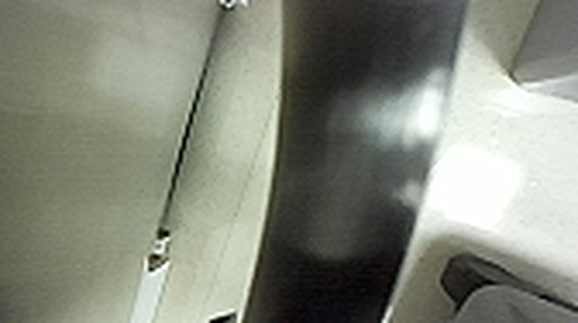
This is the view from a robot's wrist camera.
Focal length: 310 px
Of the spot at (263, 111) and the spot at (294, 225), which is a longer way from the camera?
The spot at (263, 111).

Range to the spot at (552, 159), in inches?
Approximately 23.1 inches.

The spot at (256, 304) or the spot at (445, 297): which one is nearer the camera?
The spot at (256, 304).

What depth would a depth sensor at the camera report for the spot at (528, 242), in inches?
Approximately 23.3 inches.

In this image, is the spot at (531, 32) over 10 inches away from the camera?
Yes.

